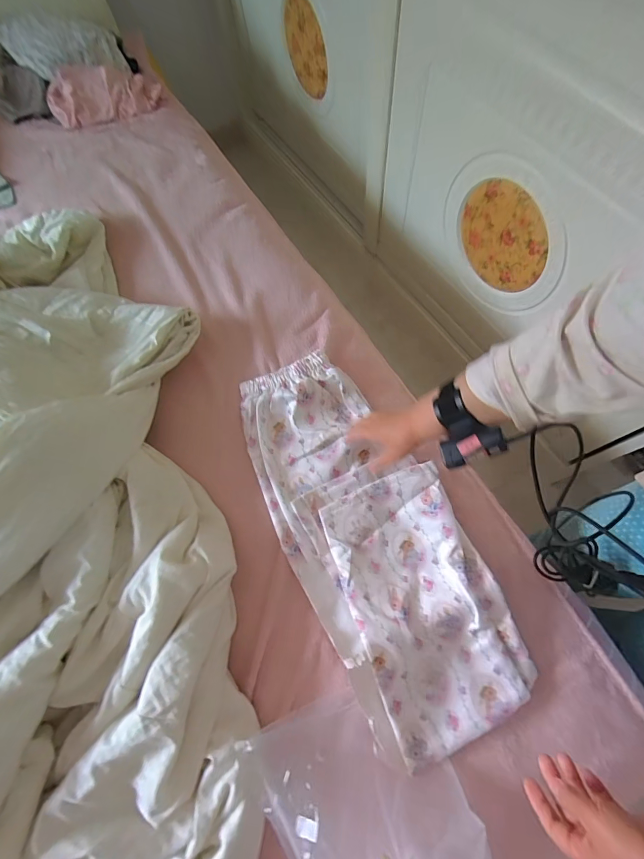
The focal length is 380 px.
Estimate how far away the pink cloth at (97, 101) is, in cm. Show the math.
Edges: (47, 101), (161, 84)
Physical span ≈ 29.9 cm
Apparent span = √((161 - 47)² + (101 - 84)²) = 115 px
Depth = focal length × physical span / apparent span = 380 × 29.9 / 115 = 98.8 cm
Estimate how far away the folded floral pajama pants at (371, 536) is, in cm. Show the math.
Edges: (293, 362), (475, 739)
Physical span ≈ 59.7 cm
Apparent span = √((475 - 293)² + (739 - 362)²) = 419 px
Depth = focal length × physical span / apparent span = 380 × 59.7 / 419 = 54.1 cm
